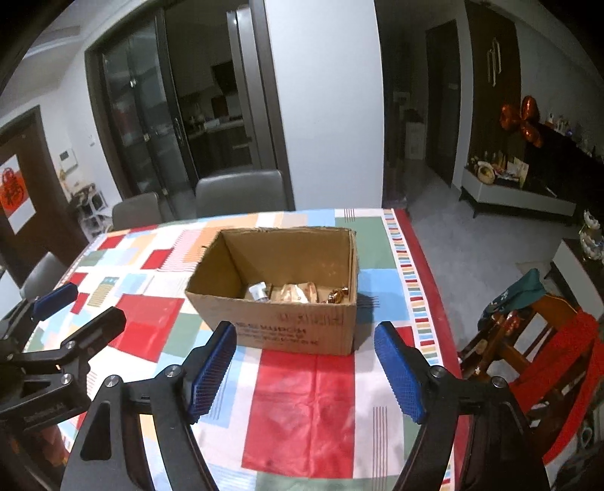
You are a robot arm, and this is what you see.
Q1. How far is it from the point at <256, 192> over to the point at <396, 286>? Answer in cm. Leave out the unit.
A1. 55.3

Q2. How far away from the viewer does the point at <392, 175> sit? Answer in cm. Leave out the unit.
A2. 206.3

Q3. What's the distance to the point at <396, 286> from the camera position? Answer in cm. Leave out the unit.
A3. 44.9

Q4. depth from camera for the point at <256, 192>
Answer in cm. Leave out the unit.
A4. 76.5

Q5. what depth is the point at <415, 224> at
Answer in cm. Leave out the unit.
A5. 182.9

